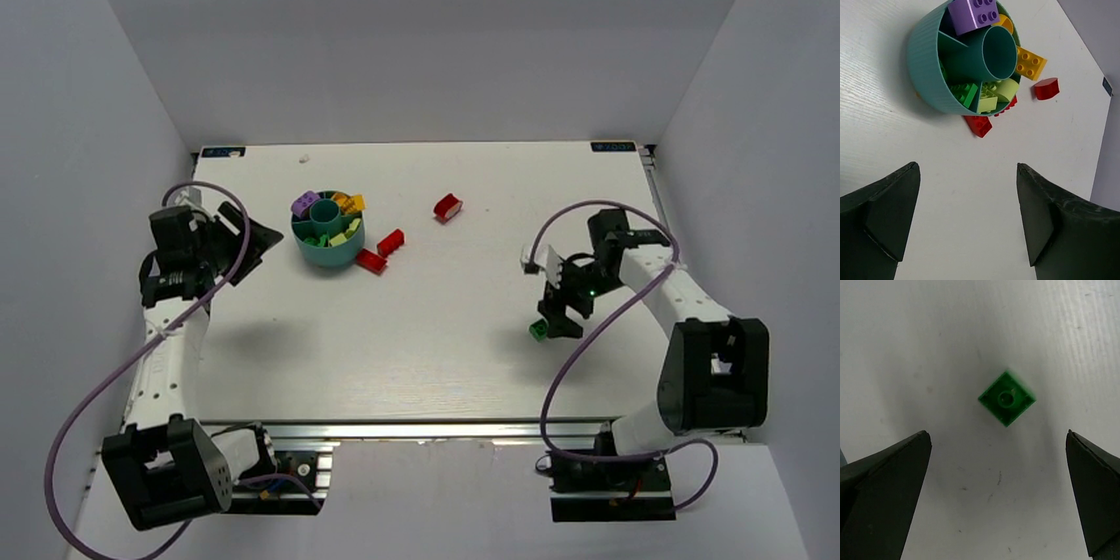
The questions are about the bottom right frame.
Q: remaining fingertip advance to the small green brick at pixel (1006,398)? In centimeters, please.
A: About 5cm along the axis.
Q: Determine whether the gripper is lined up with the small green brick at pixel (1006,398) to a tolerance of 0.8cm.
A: nope
